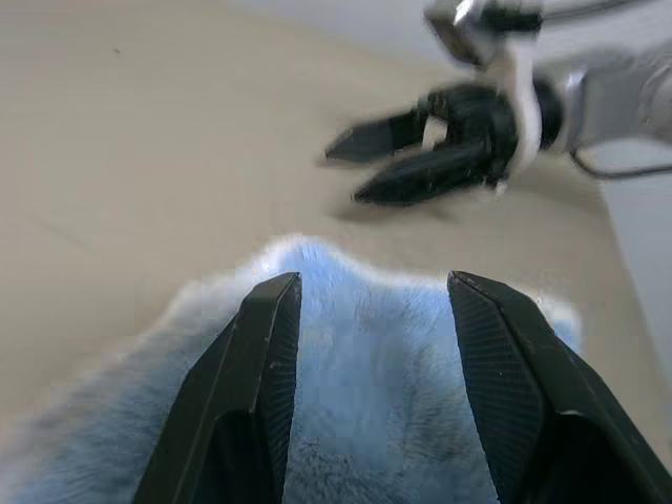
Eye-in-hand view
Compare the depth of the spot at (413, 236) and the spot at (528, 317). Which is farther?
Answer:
The spot at (413, 236) is further away.
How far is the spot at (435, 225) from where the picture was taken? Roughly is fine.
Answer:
Roughly 272 millimeters from the viewpoint.
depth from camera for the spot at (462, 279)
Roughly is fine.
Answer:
About 99 millimeters from the camera.
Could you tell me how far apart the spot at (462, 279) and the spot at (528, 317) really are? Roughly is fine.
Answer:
approx 25 millimeters
